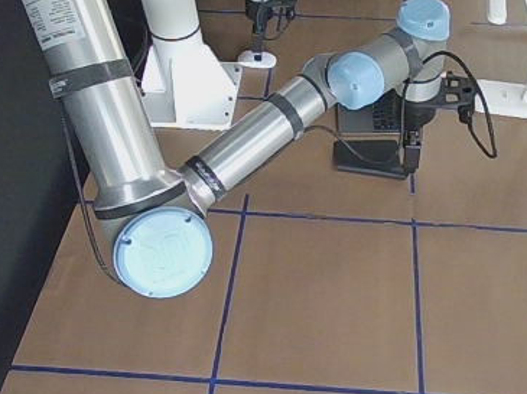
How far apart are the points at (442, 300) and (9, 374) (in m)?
0.877
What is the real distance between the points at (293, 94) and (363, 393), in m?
0.561
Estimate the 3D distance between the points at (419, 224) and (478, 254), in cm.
14.8
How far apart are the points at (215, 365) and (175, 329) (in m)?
0.118
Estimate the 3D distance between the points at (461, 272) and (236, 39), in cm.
99.7
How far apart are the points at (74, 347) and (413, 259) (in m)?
0.728
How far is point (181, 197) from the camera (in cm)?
65.4
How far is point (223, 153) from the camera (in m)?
0.812
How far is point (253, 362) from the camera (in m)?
1.044
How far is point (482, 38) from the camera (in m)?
1.640
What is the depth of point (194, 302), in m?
1.120
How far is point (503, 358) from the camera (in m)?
1.053
